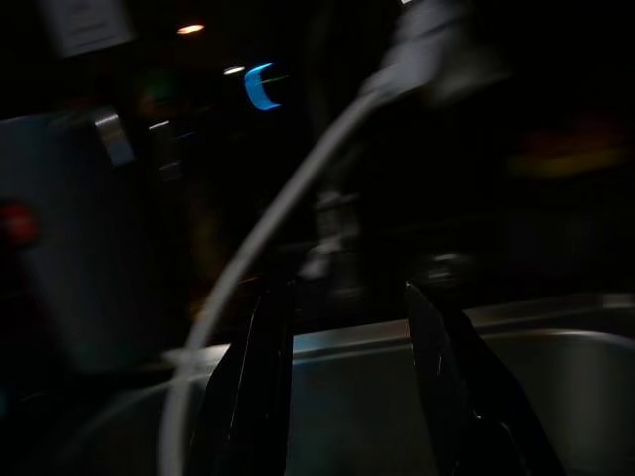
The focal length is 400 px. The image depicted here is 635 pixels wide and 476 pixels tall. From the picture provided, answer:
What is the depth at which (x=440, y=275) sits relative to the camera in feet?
1.463

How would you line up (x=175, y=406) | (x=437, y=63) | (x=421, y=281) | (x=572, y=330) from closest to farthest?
1. (x=437, y=63)
2. (x=175, y=406)
3. (x=572, y=330)
4. (x=421, y=281)

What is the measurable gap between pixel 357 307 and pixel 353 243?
7.5cm

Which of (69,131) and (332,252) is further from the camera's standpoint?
(332,252)

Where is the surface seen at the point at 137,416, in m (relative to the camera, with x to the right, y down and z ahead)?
(-0.177, 0.179, 0.393)

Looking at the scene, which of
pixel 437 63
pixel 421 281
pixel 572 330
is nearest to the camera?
pixel 437 63

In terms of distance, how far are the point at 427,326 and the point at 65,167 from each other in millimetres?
347

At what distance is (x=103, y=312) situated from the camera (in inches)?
14.78

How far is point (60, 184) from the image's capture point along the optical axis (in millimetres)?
336

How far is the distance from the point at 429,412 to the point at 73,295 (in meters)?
0.373

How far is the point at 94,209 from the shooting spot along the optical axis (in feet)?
1.157

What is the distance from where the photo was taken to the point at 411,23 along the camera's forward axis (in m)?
0.250

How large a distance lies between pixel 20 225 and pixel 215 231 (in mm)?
171

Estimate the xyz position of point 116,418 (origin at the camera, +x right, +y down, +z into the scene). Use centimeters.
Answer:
(-19.4, 17.8, 38.7)

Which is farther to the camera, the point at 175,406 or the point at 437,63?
the point at 175,406

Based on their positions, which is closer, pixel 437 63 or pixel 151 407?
pixel 437 63

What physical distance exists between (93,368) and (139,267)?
4.43 inches

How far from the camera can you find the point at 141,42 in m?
0.447

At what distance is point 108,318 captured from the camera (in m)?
0.378

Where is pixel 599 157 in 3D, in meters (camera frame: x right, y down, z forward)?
(0.264, -0.072, 0.377)

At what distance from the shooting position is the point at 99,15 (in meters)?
0.438

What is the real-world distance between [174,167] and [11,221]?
0.145 meters

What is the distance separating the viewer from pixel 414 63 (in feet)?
0.763
